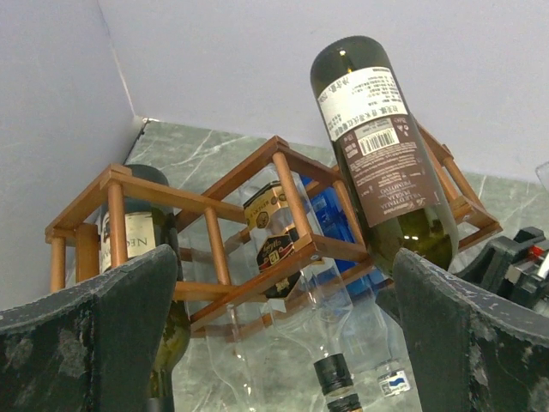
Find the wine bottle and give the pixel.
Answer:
(383, 162)

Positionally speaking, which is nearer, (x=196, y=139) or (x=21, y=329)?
(x=21, y=329)

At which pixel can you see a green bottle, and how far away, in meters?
[138, 237], 0.364 meters

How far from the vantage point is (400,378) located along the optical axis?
0.389m

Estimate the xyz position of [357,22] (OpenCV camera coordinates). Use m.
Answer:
(0.112, -0.246, 0.490)

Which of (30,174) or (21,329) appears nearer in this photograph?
(21,329)

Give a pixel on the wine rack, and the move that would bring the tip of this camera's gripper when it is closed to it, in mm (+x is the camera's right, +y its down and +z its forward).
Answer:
[184, 194], offset (-96, -30, 242)

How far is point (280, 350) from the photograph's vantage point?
1.593ft

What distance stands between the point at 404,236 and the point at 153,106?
57.5 cm

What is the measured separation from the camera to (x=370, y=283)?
0.475m

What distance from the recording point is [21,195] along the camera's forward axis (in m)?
0.459

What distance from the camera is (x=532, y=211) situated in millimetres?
614

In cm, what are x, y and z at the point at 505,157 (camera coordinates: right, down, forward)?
(40.8, -8.6, 62.4)

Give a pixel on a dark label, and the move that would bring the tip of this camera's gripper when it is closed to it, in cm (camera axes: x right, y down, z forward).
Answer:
(274,249), offset (-0.3, 2.6, 23.0)

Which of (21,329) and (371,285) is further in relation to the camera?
(371,285)

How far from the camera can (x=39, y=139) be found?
47.6 centimetres

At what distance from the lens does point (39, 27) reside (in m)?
0.449

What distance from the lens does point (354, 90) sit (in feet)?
0.977

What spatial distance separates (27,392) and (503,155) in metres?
0.720

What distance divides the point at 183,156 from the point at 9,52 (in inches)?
11.31

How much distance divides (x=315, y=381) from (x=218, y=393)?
0.121m
